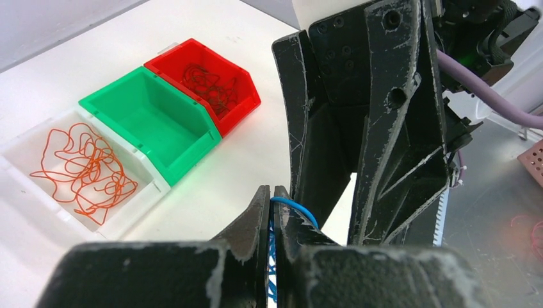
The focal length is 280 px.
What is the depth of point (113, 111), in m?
0.457
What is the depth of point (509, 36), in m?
0.205
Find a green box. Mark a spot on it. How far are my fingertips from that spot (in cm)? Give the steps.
Where the fingertips would meet: pixel (272, 189), depth ~ 14.9 cm
Green box: pixel (155, 117), depth ~ 51.0 cm
Forward = object depth - fingertip depth = 51.0 - 14.9 = 36.1 cm
Right of the fingertips ~ -22.1 cm
Down from the fingertips ~ -8.8 cm
Distance = sqrt(forward**2 + right**2 + down**2) = sqrt(36.1**2 + (-22.1)**2 + (-8.8)**2) = 43.2 cm
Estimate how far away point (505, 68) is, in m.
0.212
